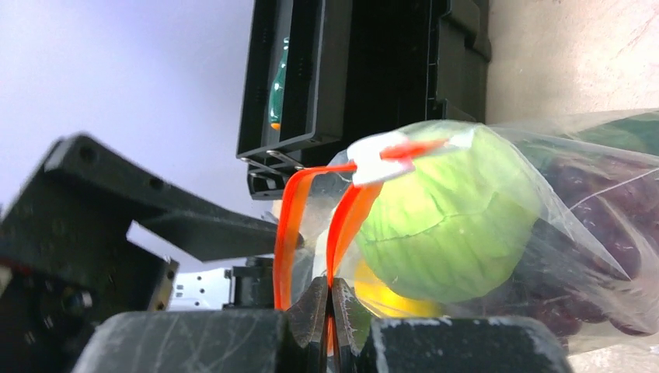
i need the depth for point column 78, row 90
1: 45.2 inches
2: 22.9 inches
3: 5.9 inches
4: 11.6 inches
2
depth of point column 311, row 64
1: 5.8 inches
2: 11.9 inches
2
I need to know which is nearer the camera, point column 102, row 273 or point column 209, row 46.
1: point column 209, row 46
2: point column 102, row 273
2
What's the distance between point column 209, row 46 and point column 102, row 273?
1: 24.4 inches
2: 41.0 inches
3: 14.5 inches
1
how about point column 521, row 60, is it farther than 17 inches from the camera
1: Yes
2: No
2
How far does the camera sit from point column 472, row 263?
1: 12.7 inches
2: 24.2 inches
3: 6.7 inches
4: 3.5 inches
3
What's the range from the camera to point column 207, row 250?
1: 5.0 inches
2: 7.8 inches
2
